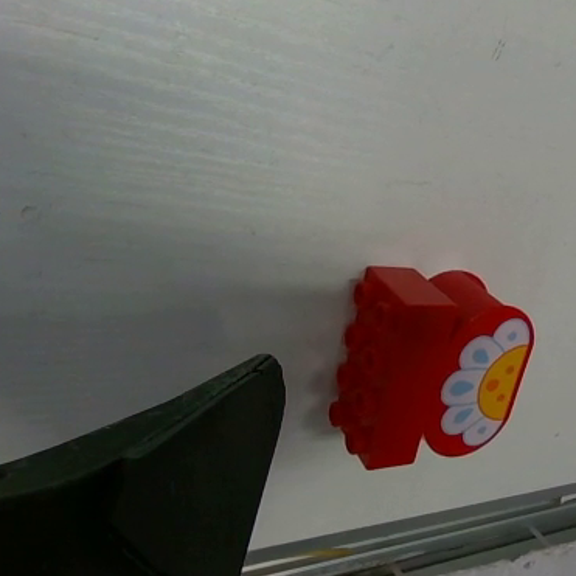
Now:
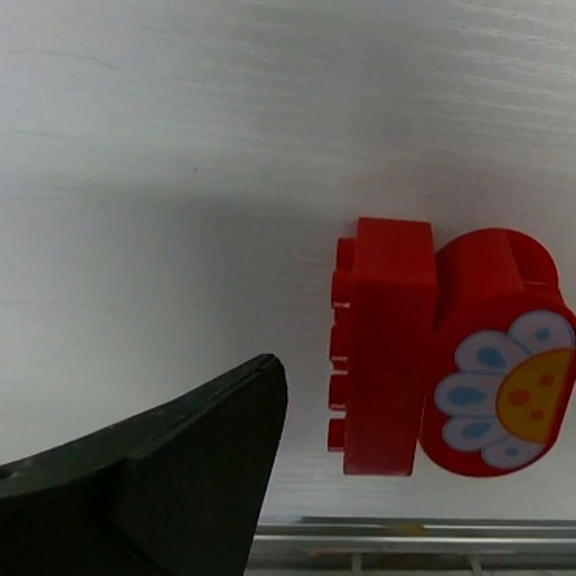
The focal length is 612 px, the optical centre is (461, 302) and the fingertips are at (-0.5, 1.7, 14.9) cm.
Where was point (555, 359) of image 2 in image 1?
[516, 353]
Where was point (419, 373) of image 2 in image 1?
[435, 374]
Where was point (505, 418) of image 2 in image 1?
[482, 403]
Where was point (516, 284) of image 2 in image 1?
[496, 302]
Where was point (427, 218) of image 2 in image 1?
[411, 264]
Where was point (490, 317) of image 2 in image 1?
[485, 326]
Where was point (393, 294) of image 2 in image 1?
[430, 314]
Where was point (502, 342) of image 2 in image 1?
[489, 344]
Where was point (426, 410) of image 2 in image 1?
[433, 403]
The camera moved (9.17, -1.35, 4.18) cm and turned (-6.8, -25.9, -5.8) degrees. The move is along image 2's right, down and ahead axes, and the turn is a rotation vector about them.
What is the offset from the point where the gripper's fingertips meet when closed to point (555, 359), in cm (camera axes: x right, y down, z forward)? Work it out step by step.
Same point in image 1: (516, 353)
Lens distortion: small
Without the rotation = (516, 353) rotated by (6.8, 25.9, 5.8) degrees = (825, 303)
Shift in x = 825 - 555 = 270 px
Pixels from centre = 825 - 461 = 364 px
Depth = (focal length * move right - pixels from centre * move ahead) / shift = (612 * 9.17 - 364 * 4.18) / 270 = (5612.04 - 1521.52) / 270 = 4090.52 / 270 = 15.2 cm
Right of the camera = (x - centre x) * depth / focal length = (555 - 461) * 15.2 / 612 = 2.3 cm
Down from the camera = (y - centre y) * depth / focal length = (359 - 302) * 15.2 / 612 = 1.4 cm
From the fingertips = (right, down, depth) - fingertips = (2.3, 1.4, 15.2) - (-0.5, 1.7, 14.9) = (2.8, -0.3, 0.3) cm
Is that point where the fingertips would close? maybe
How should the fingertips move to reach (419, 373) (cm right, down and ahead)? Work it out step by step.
Same point in image 1: (435, 374)
Lens distortion: small
Without the rotation = (435, 374) rotated by (6.8, 25.9, 5.8) degrees = (721, 315)
Shift in x = 721 - 419 = 302 px
Pixels from centre = 721 - 461 = 260 px
Depth = (focal length * move right - pixels from centre * move ahead) / shift = (612 * 9.17 - 260 * 4.18) / 302 = (5612.04 - 1086.8) / 302 = 4525.24 / 302 = 15.0 cm
Right of the camera = (x - centre x) * depth / focal length = (419 - 461) * 15.0 / 612 = -1.0 cm
Down from the camera = (y - centre y) * depth / focal length = (373 - 302) * 15.0 / 612 = 1.7 cm
From the fingertips = (right, down, depth) - fingertips = (-1.0, 1.7, 15.0) - (-0.5, 1.7, 14.9) = (-0.5, 0.0, 0.1) cm
Is that point where the fingertips would close? yes
